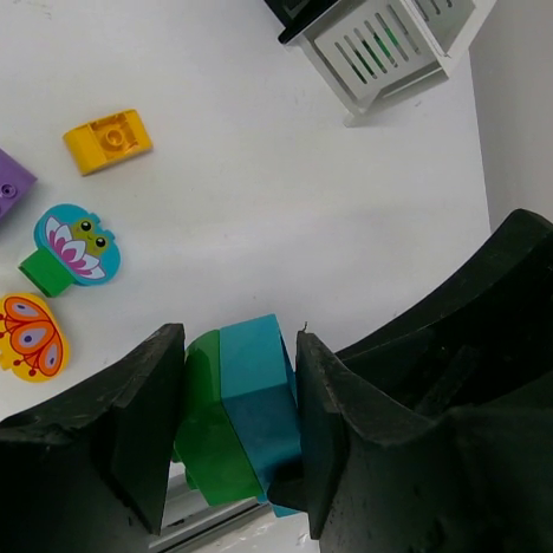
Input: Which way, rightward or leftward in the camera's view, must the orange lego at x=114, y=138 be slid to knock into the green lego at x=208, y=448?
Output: Rightward
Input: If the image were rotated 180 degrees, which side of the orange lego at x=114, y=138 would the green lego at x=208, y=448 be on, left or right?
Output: Left
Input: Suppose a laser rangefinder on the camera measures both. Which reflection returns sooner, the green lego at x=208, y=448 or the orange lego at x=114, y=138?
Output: The green lego
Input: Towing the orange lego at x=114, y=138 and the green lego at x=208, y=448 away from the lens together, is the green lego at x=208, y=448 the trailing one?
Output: Yes
